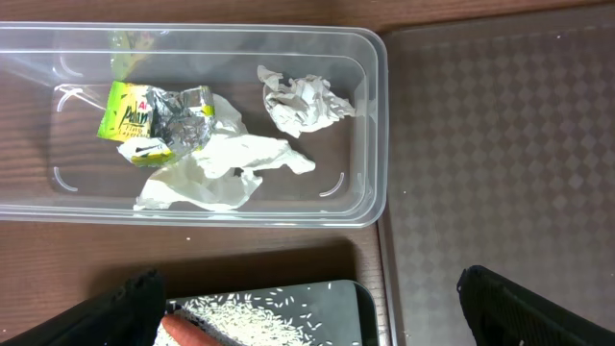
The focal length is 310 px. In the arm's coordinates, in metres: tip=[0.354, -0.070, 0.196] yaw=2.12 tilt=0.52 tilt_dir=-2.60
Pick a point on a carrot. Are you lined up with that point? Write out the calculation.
Carrot: pixel (184, 332)
Going straight down, the gripper lands at: (307, 222)
Gap right in the image ≈ -0.110 m
Gap up in the image ≈ -0.100 m
Image right, in the arm's axes = (cos(yaw), sin(yaw)) = (cos(2.12), sin(2.12)) = (-0.522, 0.853)
Image up, in the arm's axes = (-sin(yaw), cos(yaw)) = (-0.853, -0.522)
Move = gap right × image right + gap up × image up = -0.110 × (-0.522, 0.853) + (-0.100) × (-0.853, -0.522) = (0.143, -0.042) m
Target = tip + move = (0.354, -0.070) + (0.143, -0.042) = (0.497, -0.112) m
Distance to move = √(0.143² + (-0.042)²) = 0.149 m
Lined up (within 0.02 m)? 0.149 ≥ 0.02, so no
